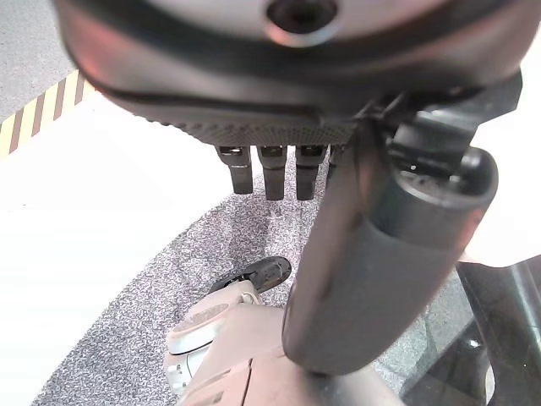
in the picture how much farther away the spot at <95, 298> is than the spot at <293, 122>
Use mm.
446 mm
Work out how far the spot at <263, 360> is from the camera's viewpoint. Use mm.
155 mm
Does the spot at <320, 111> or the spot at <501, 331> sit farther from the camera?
The spot at <501, 331>
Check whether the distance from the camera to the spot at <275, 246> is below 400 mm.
No
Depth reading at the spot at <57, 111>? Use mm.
561 mm
